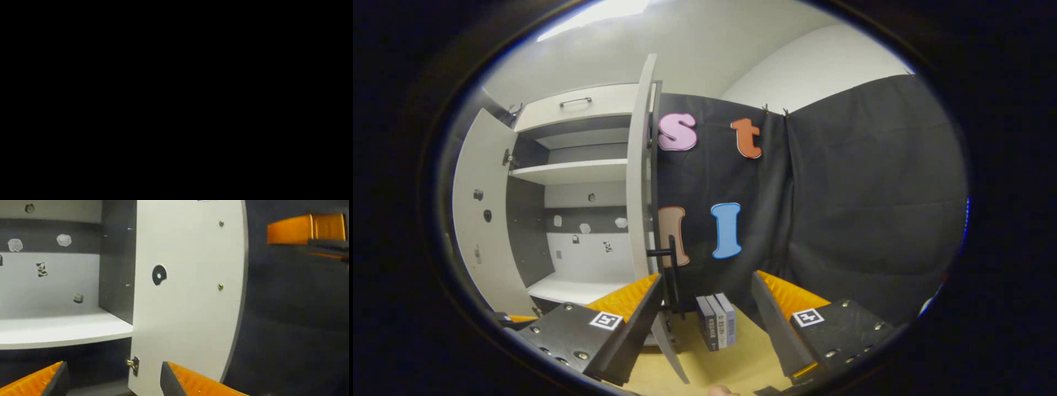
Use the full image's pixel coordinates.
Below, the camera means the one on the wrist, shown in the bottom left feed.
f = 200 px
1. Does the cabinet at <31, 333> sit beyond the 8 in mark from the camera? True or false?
true
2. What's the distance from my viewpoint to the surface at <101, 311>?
22.7 in
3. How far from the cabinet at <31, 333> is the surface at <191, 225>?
15.8 in
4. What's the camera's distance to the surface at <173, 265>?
13.0 in
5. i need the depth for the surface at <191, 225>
11.4 in
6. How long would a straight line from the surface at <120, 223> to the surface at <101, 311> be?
12.0 in
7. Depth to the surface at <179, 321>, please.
12.8 in
